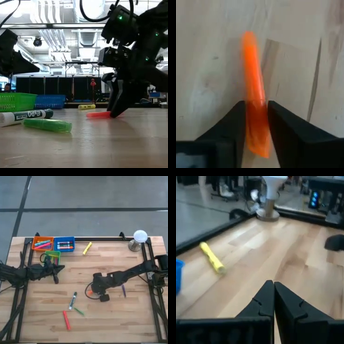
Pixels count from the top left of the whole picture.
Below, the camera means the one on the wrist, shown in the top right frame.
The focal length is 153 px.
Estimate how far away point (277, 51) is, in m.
0.117
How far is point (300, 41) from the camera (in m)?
0.120
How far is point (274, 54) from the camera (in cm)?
11.6
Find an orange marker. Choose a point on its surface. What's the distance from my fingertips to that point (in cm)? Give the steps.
Where the fingertips would meet: pixel (259, 108), depth ≈ 10.9 cm
Orange marker: pixel (253, 70), depth ≈ 10.8 cm
Forward = object depth - fingertip depth = 10.8 - 10.9 = -0.1 cm
Right of the fingertips ≈ -0.5 cm
Down from the fingertips ≈ -2.7 cm
Straight-line distance = √(forward² + right² + down²) = √((-0.1)² + (-0.5)² + (-2.7)²) = 2.7 cm
